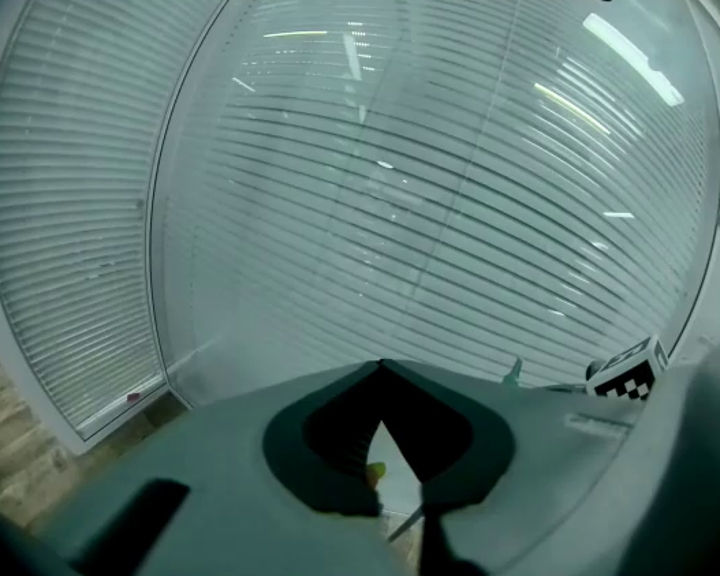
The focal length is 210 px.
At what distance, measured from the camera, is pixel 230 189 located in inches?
12.43

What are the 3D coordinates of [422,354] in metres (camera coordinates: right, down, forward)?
(0.098, 0.106, 0.314)

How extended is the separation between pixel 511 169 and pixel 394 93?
193 millimetres

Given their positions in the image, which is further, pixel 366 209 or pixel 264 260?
pixel 264 260

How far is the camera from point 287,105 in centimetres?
24.8

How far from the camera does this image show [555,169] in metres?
0.18

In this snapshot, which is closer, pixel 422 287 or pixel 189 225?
pixel 422 287

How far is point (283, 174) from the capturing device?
0.28 metres

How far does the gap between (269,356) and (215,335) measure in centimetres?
15.6

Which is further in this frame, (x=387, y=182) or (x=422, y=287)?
(x=422, y=287)

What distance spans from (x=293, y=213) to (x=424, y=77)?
0.919 ft

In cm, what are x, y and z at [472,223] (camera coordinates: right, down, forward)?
(14.6, -8.3, 23.8)

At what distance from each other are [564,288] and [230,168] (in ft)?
1.92

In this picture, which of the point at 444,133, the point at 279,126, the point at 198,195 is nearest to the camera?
the point at 444,133

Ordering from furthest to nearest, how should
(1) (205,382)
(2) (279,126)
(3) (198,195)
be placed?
(1) (205,382), (3) (198,195), (2) (279,126)

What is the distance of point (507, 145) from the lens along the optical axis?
192 millimetres

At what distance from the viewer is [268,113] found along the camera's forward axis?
259mm

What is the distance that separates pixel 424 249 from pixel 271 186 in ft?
0.84

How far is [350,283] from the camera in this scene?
30.7cm

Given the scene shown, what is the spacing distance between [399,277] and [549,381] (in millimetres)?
333

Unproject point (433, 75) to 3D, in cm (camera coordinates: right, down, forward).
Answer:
(9.8, -28.9, 18.5)

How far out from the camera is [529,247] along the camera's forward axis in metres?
0.23

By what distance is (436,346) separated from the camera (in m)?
0.30
